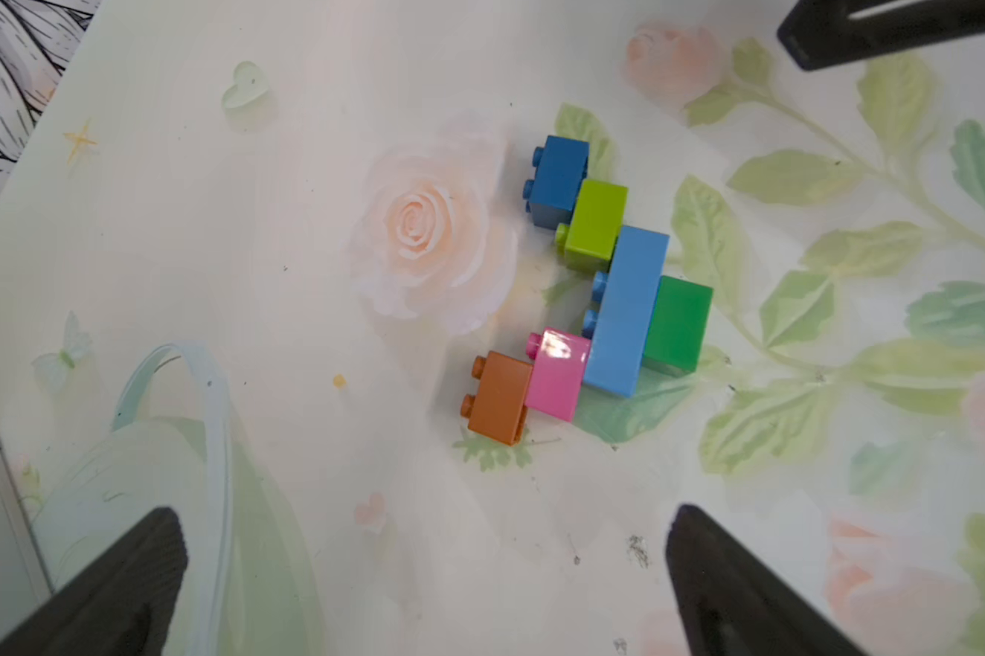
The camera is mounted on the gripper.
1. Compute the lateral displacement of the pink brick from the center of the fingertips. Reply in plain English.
The side-to-side move that centers the gripper on the pink brick is 53 mm right.
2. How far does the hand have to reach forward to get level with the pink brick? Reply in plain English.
Looking down the gripper's axis, the fingertips are behind the pink brick by 105 mm.
